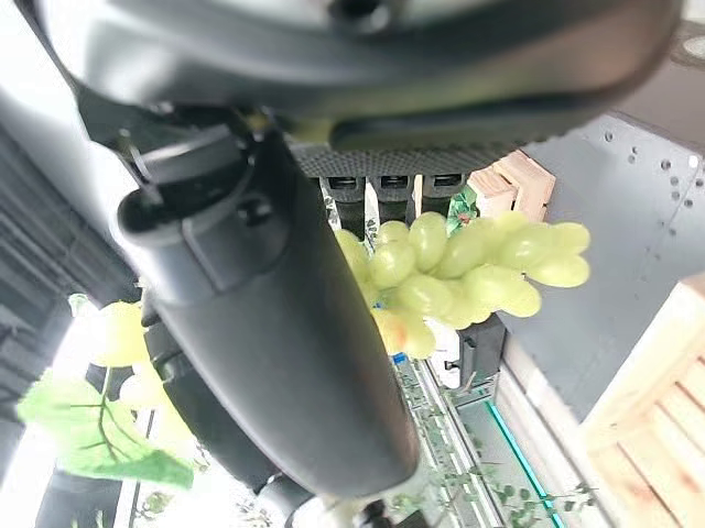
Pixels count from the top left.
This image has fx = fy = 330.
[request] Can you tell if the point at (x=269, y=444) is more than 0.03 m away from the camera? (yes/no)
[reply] yes
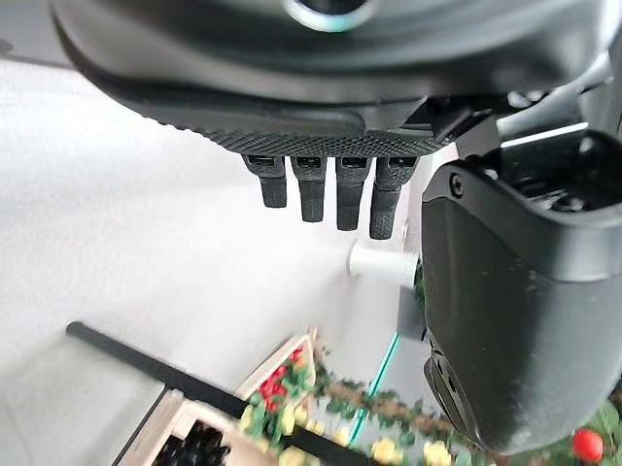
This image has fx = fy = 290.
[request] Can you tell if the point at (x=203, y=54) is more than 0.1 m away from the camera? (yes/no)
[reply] no
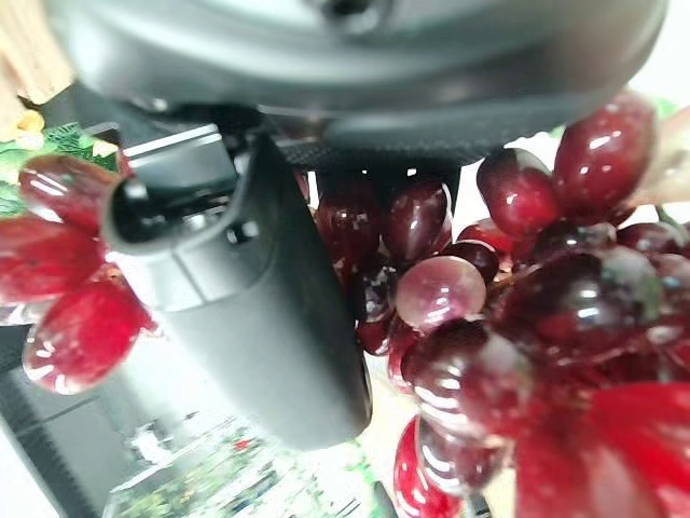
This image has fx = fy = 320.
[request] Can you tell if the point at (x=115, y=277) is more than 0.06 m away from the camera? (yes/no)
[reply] yes
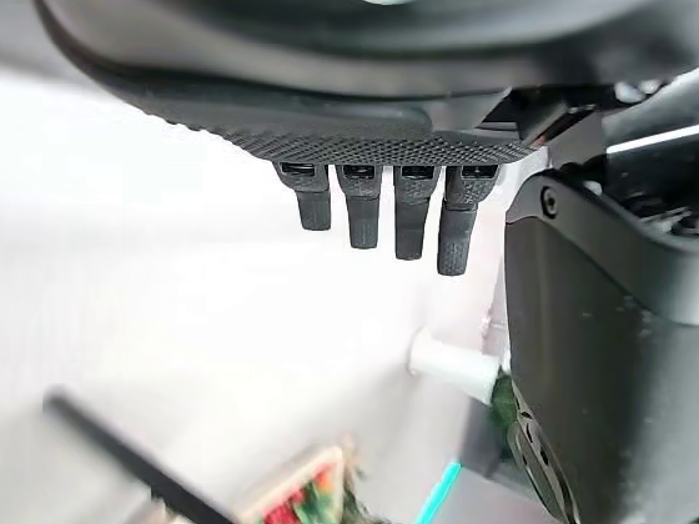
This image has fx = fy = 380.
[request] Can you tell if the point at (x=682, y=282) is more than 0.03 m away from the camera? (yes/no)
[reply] yes
